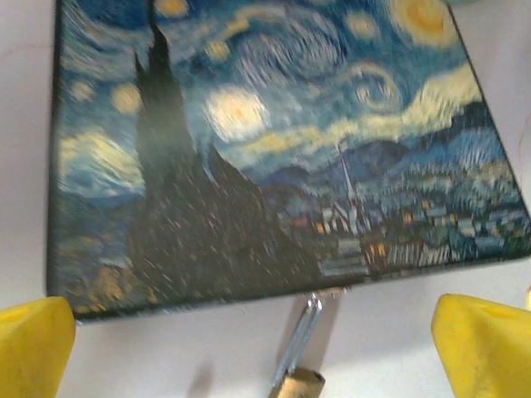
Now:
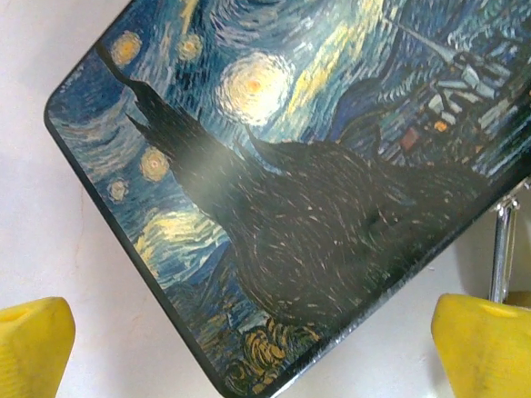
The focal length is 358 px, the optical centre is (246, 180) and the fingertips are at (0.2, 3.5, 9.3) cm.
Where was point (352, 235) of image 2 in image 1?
[226, 252]
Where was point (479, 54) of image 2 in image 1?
[364, 207]
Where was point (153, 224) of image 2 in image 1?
[91, 139]
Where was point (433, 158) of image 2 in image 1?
[303, 243]
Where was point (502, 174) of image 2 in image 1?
[329, 279]
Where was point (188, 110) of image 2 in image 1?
[183, 88]
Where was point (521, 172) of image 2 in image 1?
[337, 283]
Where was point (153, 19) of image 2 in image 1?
[207, 9]
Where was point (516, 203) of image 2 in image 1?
[321, 307]
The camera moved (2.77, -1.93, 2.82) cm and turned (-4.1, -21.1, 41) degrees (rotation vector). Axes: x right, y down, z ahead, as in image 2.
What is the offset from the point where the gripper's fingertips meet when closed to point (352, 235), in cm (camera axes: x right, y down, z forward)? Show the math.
Match in image 1: (226, 252)
Lens distortion: small
Corrected for the turn = (226, 252) rotated by (4.1, 21.1, -41) degrees = (397, 179)
Shift in y = 179 - 235 = -56 px
Pixels from centre = 179 - 180 = -1 px
Depth = (focal length * move down - pixels from centre * move ahead) / shift = (358 * (-1.93) - (-1) * 2.82) / (-56) = (-690.94 - (-2.82)) / (-56) = -688.12 / (-56) = 12.3 cm
Right of the camera = (x - centre x) * depth / focal length = (352 - 246) * 12.3 / 358 = 3.6 cm
Down from the camera = (y - centre y) * depth / focal length = (235 - 180) * 12.3 / 358 = 1.9 cm
From the fingertips = (right, down, depth) - fingertips = (3.6, 1.9, 12.3) - (0.2, 3.5, 9.3) = (3.4, -1.6, 3.0) cm
Would closing now pinch that exact spot? no
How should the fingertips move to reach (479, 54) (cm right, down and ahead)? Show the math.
Match in image 1: (364, 207)
Lens distortion: small
Corrected for the turn = (364, 207) rotated by (4.1, 21.1, -41) degrees = (503, 31)
Shift in x = 503 - 479 = 24 px
Pixels from centre = 503 - 246 = 257 px
Depth = (focal length * move right - pixels from centre * move ahead) / shift = (358 * 2.77 - 257 * 2.82) / 24 = (991.66 - 724.74) / 24 = 266.92 / 24 = 11.1 cm
Right of the camera = (x - centre x) * depth / focal length = (479 - 246) * 11.1 / 358 = 7.2 cm
Down from the camera = (y - centre y) * depth / focal length = (54 - 180) * 11.1 / 358 = -3.9 cm
From the fingertips = (right, down, depth) - fingertips = (7.2, -3.9, 11.1) - (0.2, 3.5, 9.3) = (7.0, -7.4, 1.8) cm
Would closing now pinch that exact spot? no
